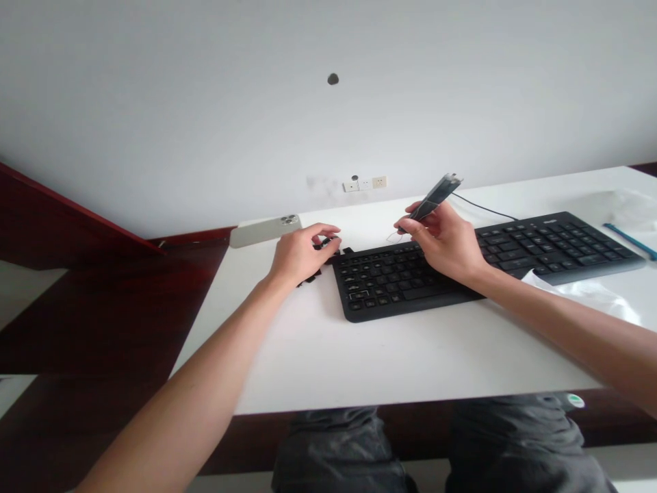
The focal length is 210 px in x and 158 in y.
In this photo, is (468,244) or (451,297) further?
(451,297)

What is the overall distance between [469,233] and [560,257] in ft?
0.573

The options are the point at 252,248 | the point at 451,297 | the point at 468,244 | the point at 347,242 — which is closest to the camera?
the point at 468,244

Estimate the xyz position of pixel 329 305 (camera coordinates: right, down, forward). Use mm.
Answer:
(4, 117, 321)

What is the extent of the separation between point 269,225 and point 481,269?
0.419m

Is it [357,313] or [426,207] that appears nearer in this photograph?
[426,207]

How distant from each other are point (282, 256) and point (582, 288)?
0.413m

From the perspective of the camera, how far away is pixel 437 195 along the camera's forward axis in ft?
0.765

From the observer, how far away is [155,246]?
1.844 meters

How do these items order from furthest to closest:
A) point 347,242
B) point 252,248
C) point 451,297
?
point 252,248
point 347,242
point 451,297

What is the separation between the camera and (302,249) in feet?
1.022

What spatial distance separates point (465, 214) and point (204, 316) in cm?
52.5

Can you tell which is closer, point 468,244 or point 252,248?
point 468,244

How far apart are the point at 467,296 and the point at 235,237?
1.531ft

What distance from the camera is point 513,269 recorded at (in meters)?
0.282

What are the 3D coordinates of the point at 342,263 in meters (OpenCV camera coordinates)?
(0.025, 0.038, 0.365)

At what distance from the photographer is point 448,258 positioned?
0.781 feet

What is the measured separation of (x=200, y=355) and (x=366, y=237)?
328 millimetres

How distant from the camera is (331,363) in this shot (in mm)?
260

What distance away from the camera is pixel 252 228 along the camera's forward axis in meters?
0.496

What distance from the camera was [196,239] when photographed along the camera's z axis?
5.979ft

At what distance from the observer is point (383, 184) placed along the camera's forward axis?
1.253 meters

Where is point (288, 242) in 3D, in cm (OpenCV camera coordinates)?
(-5.8, -0.8, 32.0)
